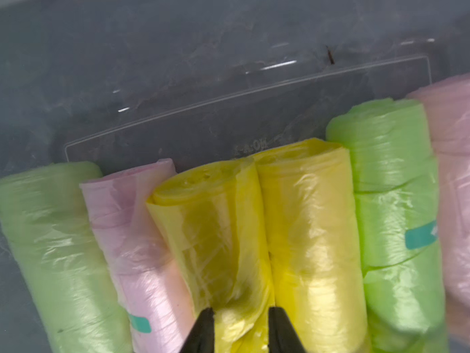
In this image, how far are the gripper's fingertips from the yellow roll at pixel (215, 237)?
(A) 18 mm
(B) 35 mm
B
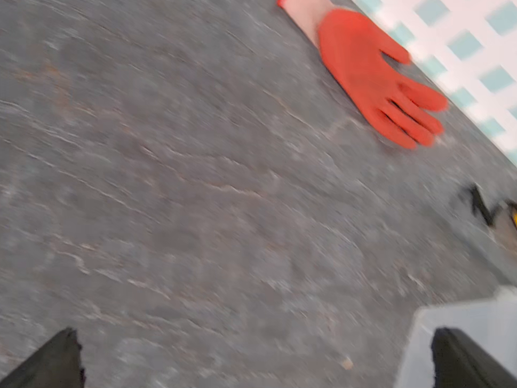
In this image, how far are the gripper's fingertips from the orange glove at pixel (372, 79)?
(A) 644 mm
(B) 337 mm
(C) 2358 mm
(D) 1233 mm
B
